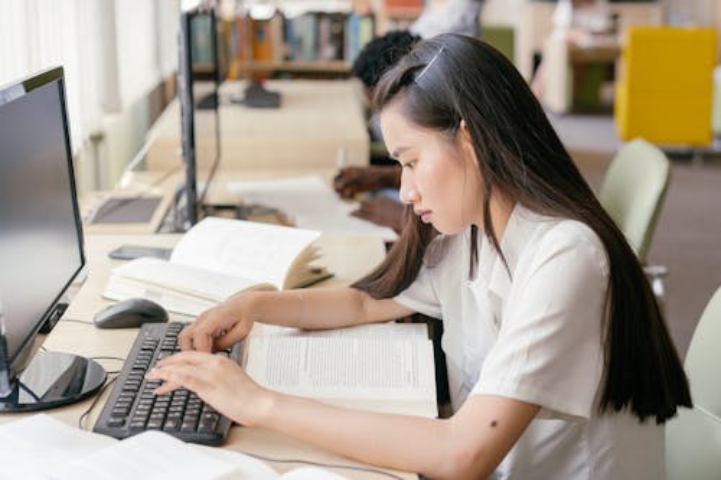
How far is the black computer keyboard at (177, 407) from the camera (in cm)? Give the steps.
Endpoints: (94, 425), (232, 424)
True span ≈ 17.3 cm
Span in the image = sqrt((232 - 94)^2 + (425 - 424)^2) = 138 px
Focal length ≈ 1110 px
Depth = focal length * true span / span in the image = 1110 * 17.3 / 138 = 139.2 cm
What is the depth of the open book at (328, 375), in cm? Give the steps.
Endpoints: (243, 363), (435, 371)
True span ≈ 27.7 cm
Span in the image = sqrt((435 - 243)^2 + (371 - 363)^2) = 192 px
Depth = focal length * true span / span in the image = 1110 * 27.7 / 192 = 160.1 cm
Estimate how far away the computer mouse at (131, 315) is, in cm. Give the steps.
Endpoints: (93, 319), (168, 313)
True span ≈ 12.1 cm
Span in the image = sqrt((168 - 93)^2 + (319 - 313)^2) = 75 px
Depth = focal length * true span / span in the image = 1110 * 12.1 / 75 = 179.1 cm
